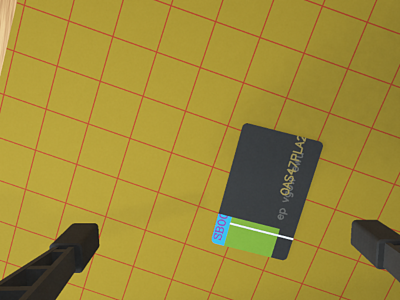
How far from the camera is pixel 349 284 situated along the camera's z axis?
0.227 m

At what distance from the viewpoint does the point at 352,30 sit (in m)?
0.198

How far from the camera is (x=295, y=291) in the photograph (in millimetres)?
230

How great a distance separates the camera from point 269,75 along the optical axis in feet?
0.672

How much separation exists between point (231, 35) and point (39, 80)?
127 mm

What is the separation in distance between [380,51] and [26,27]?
0.729 feet

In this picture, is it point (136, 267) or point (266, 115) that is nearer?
point (266, 115)

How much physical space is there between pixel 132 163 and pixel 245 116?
81 mm

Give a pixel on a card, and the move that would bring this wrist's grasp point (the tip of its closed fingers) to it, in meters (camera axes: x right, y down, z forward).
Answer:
(266, 191), offset (0.035, -0.006, 0.087)

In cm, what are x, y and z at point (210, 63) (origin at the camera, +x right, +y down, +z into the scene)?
(0.7, -5.5, 20.5)

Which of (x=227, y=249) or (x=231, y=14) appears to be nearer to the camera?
(x=231, y=14)

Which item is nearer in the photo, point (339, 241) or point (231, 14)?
point (231, 14)

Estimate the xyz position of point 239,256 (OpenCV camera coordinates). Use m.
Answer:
(0.028, 0.075, 0.227)

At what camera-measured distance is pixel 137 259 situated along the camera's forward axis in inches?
9.06

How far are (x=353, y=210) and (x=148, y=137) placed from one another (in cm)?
14.6

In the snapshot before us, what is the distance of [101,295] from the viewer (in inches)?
9.30

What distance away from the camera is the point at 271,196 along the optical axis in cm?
21.8

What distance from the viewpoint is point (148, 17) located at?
0.661 ft
